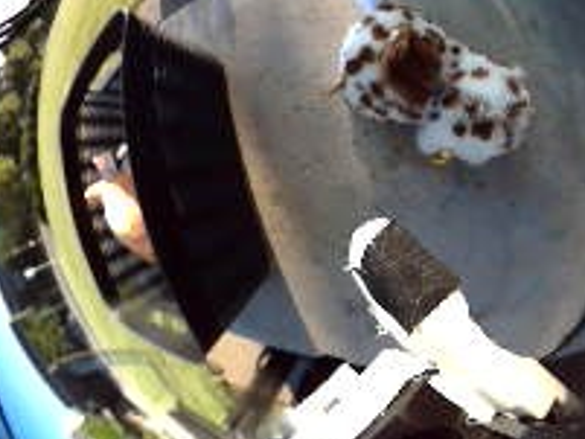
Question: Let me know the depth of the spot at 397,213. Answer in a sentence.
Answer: Seen from the camera, the spot at 397,213 lies at a depth of 209 millimeters.

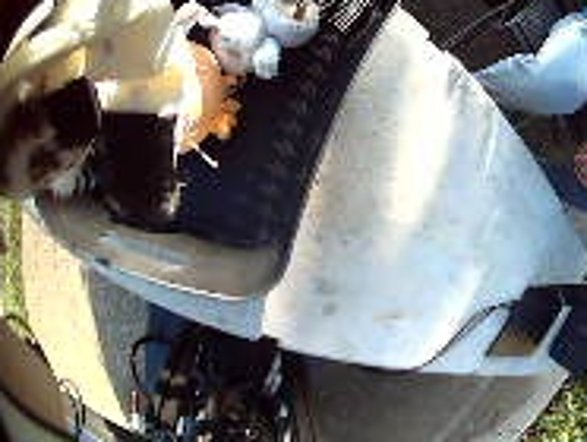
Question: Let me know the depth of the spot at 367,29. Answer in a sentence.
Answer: Seen from the camera, the spot at 367,29 lies at a depth of 220 millimeters.

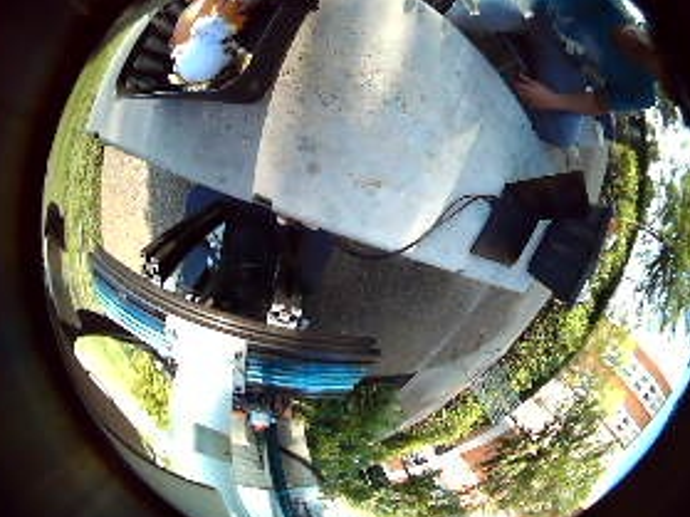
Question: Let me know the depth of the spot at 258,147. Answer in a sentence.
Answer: Seen from the camera, the spot at 258,147 lies at a depth of 293 millimeters.

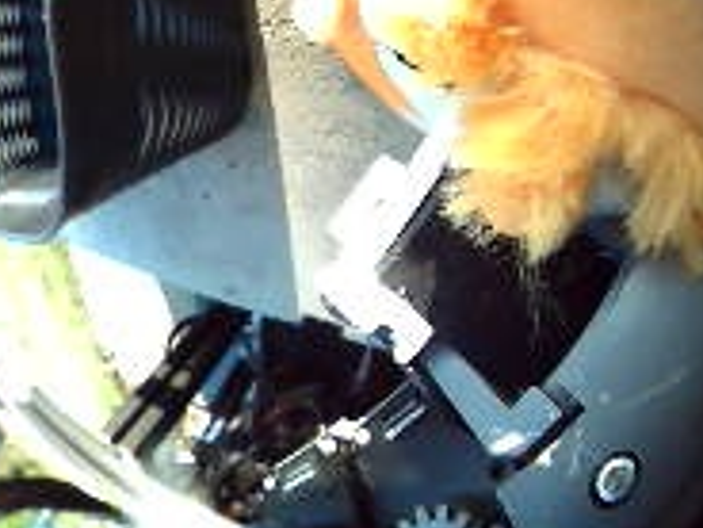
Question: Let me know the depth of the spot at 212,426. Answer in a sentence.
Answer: Seen from the camera, the spot at 212,426 lies at a depth of 451 millimeters.

